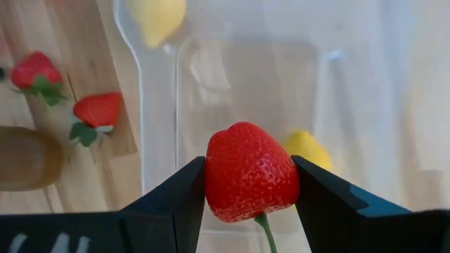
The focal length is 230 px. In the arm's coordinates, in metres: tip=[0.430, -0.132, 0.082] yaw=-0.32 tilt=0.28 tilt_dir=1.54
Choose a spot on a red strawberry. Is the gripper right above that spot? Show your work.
Red strawberry: at (249, 172)
Going straight down, the gripper lands at: (251, 165)
Offset right in the picture ≈ 0.000 m
Offset up in the picture ≈ 0.003 m
Picture right, in the arm's axes = (cos(yaw), sin(yaw)) = (cos(-0.32), sin(-0.32)) = (0.949, -0.315)
Picture up, in the arm's axes = (-sin(yaw), cos(yaw)) = (0.315, 0.949)
Move = offset right × picture right + offset up × picture up = 0.000 × (0.949, -0.315) + 0.003 × (0.315, 0.949) = (0.001, 0.003) m
Goal = tip + move = (0.430, -0.132) + (0.001, 0.003) = (0.431, -0.129) m
Length of the move = √(0.001² + 0.003²) = 0.003 m
Lined up (within 0.02 m)? 0.003 < 0.02, so yes
